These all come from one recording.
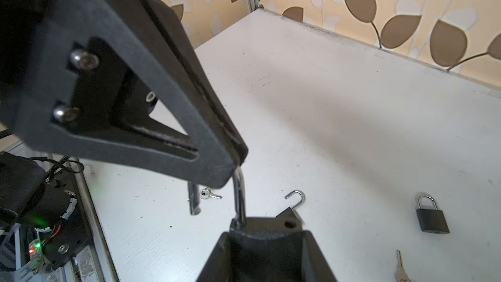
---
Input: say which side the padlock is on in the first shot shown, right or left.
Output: Right
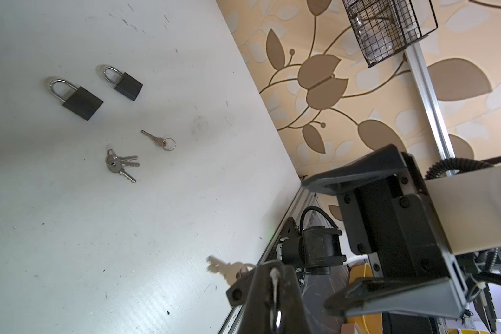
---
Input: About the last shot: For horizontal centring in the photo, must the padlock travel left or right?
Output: Right
